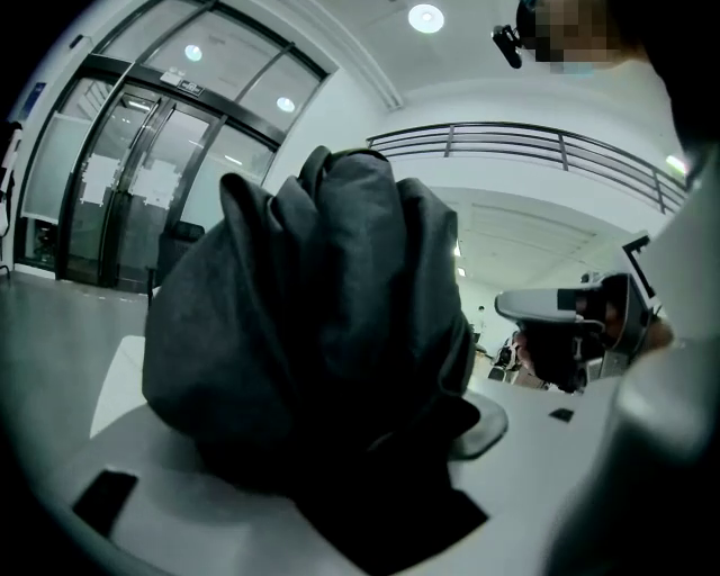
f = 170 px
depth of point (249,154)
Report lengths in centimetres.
173
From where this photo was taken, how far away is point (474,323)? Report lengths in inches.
203
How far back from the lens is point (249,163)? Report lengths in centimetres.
179
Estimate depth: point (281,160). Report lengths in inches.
73
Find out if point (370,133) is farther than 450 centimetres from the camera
no
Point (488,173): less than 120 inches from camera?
yes
